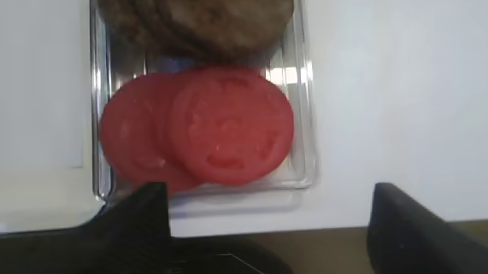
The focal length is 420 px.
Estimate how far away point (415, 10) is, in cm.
29.9
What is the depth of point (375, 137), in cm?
28.9
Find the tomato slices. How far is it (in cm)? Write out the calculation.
Position in the image: (201, 128)
Edge pixels: (100, 139), (293, 120)
Apparent size = √((293 − 100)² + (139 − 120)²) = 194 px
Physical size ≈ 11.9 cm
Distance from the camera = focal length × physical size ÷ apparent size = 420 × 11.9 ÷ 194 = 25.8 cm
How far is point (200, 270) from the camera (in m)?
0.98
